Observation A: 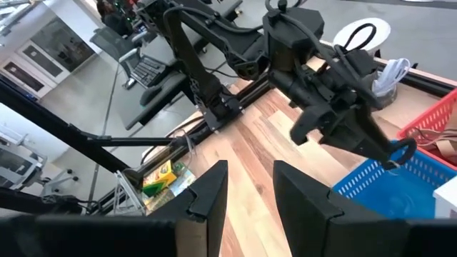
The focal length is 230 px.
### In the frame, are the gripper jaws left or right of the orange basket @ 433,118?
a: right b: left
b

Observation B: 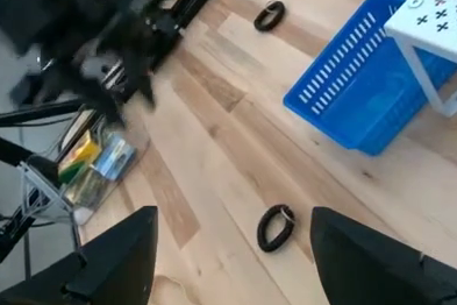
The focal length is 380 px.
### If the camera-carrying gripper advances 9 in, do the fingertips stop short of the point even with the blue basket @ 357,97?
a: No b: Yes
b

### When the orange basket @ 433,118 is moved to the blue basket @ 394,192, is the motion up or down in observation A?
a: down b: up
a

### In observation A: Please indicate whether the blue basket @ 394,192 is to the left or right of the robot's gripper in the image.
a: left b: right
b

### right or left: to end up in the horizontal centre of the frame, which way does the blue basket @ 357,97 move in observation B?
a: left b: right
a

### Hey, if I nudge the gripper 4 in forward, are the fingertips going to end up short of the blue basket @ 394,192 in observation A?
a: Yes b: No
a

